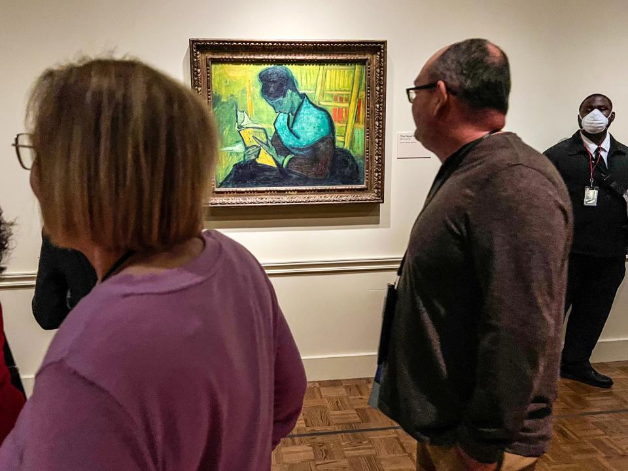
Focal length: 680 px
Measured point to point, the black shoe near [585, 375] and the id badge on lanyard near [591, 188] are 3.0 feet apart.
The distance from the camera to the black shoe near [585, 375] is 11.0 feet.
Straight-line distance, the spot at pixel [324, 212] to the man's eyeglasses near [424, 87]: 4.7 feet.
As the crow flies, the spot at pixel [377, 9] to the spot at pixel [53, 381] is 7.9 feet.
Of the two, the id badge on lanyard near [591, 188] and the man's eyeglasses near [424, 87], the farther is the id badge on lanyard.
